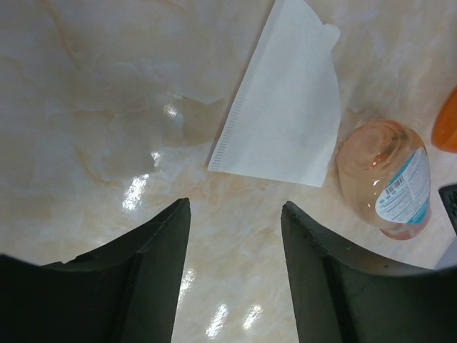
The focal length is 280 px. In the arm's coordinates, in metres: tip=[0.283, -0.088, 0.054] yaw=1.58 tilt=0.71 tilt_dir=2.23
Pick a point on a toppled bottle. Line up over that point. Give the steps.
Toppled bottle: at (385, 179)
Spot straight below the gripper: (197, 178)
Error right in the image ≈ 0.139 m
Error up in the image ≈ -0.020 m
Image right, in the arm's axes = (cos(yaw), sin(yaw)) = (cos(1.58), sin(1.58)) = (-0.009, 1.000)
Image up, in the arm's axes = (-sin(yaw), cos(yaw)) = (-1.000, -0.009)
Move = error right × image right + error up × image up = 0.139 × (-0.009, 1.000) + (-0.020) × (-1.000, -0.009) = (0.019, 0.139) m
Target = tip + move = (0.283, -0.088) + (0.019, 0.139) = (0.302, 0.051) m
Length of the move = √(0.019² + 0.139²) = 0.140 m
Lined up before moving (within 0.02 m)? 0.140 ≥ 0.02, so no
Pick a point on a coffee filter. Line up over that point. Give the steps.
Coffee filter: at (285, 107)
Spot straight below the gripper: (197, 178)
Error right in the image ≈ 0.069 m
Error up in the image ≈ 0.037 m
Image right, in the arm's axes = (cos(yaw), sin(yaw)) = (cos(1.58), sin(1.58)) = (-0.009, 1.000)
Image up, in the arm's axes = (-sin(yaw), cos(yaw)) = (-1.000, -0.009)
Move = error right × image right + error up × image up = 0.069 × (-0.009, 1.000) + 0.037 × (-1.000, -0.009) = (-0.038, 0.069) m
Target = tip + move = (0.283, -0.088) + (-0.038, 0.069) = (0.245, -0.019) m
Length of the move = √((-0.038)² + 0.069²) = 0.079 m
Lined up before moving (within 0.02 m)? 0.079 ≥ 0.02, so no
